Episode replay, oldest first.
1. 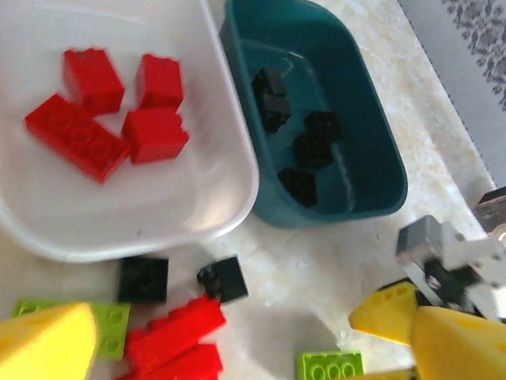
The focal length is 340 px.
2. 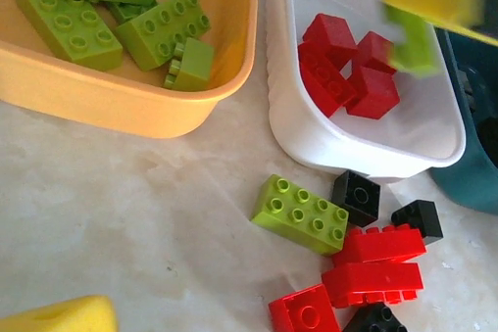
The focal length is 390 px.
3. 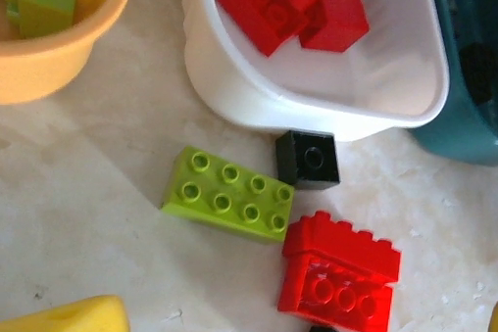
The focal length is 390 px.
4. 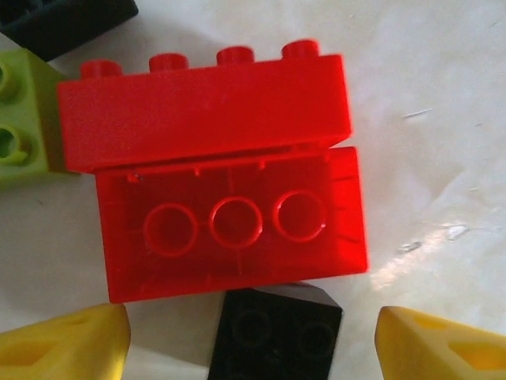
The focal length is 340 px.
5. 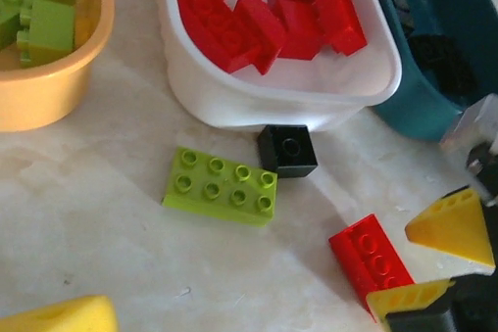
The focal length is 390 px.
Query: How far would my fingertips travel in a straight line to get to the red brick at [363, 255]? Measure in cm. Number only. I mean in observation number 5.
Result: 16.5
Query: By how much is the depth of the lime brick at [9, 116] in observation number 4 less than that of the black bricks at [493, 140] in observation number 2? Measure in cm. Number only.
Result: 36.0
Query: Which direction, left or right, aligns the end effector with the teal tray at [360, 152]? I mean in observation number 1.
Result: right
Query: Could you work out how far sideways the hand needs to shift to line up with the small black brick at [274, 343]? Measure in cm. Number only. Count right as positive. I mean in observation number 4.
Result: 0.5
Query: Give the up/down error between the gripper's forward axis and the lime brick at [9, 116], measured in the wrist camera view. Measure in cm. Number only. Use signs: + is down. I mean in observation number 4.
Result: -5.4
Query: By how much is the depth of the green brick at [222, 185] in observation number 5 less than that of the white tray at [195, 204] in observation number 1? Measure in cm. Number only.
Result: 6.0
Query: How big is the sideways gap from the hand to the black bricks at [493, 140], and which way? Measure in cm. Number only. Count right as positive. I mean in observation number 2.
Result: 21.4
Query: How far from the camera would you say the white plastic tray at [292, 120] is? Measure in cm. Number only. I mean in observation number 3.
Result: 20.6
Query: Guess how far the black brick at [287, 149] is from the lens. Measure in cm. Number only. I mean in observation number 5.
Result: 25.7
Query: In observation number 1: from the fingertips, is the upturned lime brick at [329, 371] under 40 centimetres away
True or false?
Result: true
